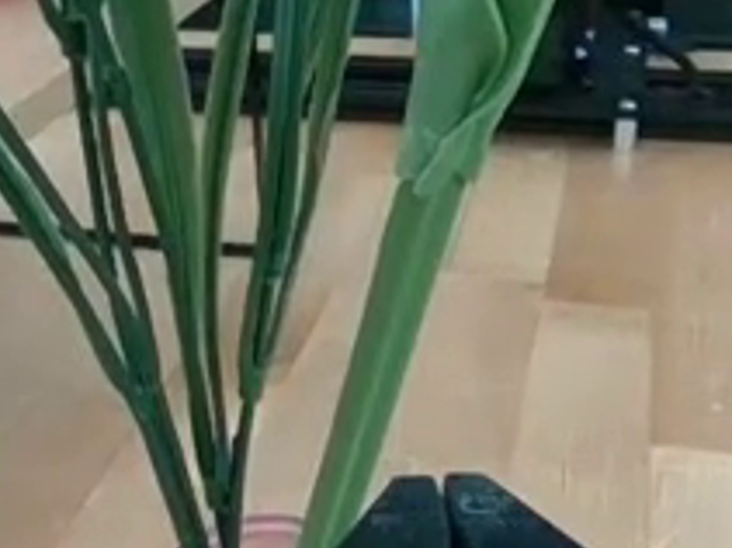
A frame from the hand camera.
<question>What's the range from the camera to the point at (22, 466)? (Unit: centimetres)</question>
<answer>Approximately 40.6 centimetres.</answer>
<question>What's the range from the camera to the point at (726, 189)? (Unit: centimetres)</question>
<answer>Approximately 61.5 centimetres.</answer>
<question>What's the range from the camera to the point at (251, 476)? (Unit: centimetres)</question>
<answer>Approximately 40.0 centimetres.</answer>
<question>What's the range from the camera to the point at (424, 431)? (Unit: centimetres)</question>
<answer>Approximately 42.3 centimetres.</answer>
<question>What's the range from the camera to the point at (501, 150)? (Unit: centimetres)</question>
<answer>Approximately 66.5 centimetres.</answer>
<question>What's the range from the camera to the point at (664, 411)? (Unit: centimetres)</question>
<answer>Approximately 43.3 centimetres.</answer>
